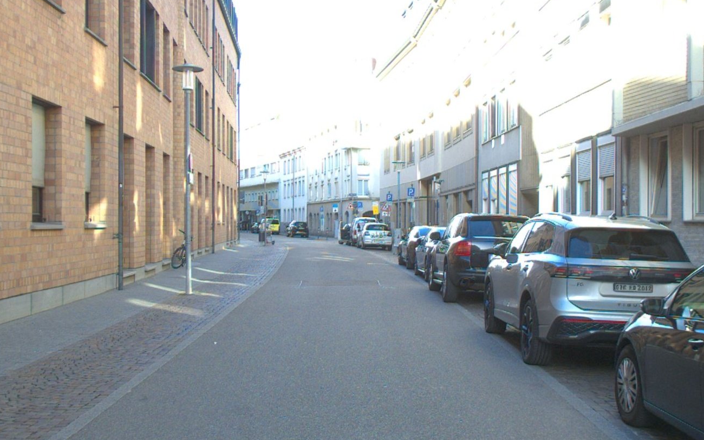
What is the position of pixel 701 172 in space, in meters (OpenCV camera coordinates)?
(5.62, -0.72, 14.20)

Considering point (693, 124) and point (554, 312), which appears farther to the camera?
point (693, 124)

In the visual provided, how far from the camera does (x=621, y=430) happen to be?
6.64 metres

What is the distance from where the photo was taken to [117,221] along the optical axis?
19.8m

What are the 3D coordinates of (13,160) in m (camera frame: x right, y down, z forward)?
(-5.25, -0.88, 13.45)

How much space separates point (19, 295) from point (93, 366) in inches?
192

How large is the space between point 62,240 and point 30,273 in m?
1.75

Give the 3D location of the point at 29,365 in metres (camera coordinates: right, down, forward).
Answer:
(-3.65, 1.56, 9.81)

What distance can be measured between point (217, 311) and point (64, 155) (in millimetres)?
4125

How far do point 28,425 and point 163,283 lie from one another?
571 inches

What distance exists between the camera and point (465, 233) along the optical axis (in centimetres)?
1647

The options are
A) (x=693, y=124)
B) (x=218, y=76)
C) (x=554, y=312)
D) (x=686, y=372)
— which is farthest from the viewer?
(x=218, y=76)

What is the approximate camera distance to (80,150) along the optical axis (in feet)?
55.4

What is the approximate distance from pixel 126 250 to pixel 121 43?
5.06m

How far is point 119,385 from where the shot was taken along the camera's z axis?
833 centimetres

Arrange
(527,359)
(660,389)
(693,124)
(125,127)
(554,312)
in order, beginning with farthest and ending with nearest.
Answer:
(125,127)
(693,124)
(527,359)
(554,312)
(660,389)

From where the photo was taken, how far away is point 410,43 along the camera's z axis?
5500cm

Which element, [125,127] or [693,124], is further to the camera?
[125,127]

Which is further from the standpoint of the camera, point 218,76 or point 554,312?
point 218,76

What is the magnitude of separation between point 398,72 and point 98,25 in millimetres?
42976

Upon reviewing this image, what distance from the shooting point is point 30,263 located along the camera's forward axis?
14178mm

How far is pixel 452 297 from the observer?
55.8 ft

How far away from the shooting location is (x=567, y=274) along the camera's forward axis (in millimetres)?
9148
